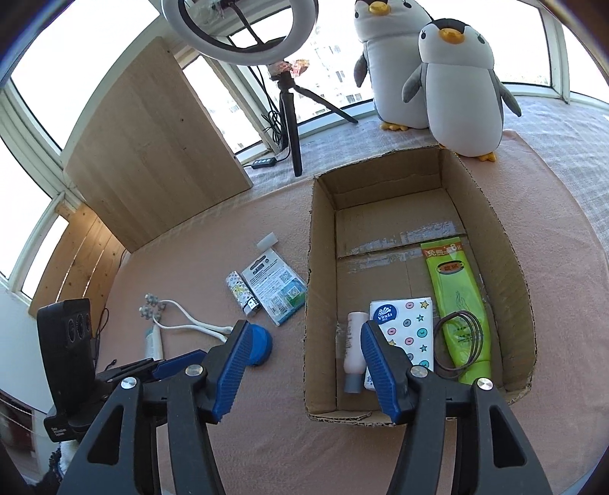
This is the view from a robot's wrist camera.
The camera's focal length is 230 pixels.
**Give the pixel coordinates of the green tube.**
(457, 301)

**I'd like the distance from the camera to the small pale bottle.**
18.8 centimetres

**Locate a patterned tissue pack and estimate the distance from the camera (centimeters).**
(409, 324), 16.6 centimetres

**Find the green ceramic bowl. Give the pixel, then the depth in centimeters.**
Green ceramic bowl not found

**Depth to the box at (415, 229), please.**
24.3 centimetres

